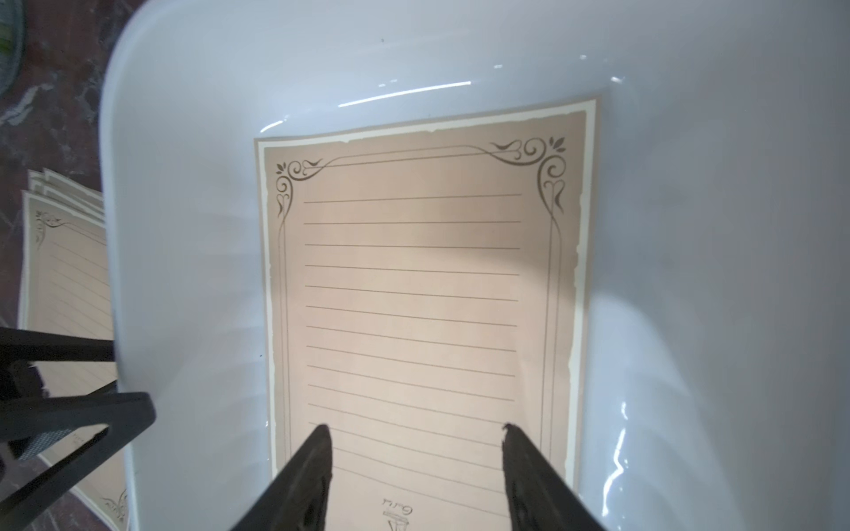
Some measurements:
Input: What's the range from the camera to the ruled paper located at (426,227)?
Output: 0.155m
Input: Shift the hand to face the ruled paper located at (426,227): how much over and up or down?
Output: Right 0.004m and up 0.036m
